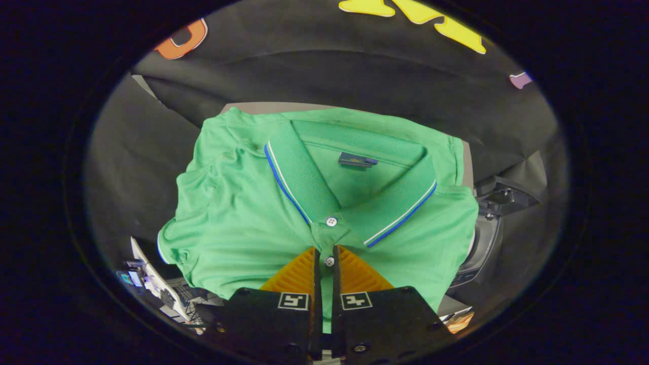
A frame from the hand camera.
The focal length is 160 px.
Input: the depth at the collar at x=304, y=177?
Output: 13.8 centimetres
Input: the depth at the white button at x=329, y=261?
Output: 11.6 centimetres
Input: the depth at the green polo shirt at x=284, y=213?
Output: 13.7 centimetres
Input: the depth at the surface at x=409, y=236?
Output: 12.7 centimetres
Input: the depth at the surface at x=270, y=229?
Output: 13.5 centimetres
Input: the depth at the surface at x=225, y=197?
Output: 14.0 centimetres
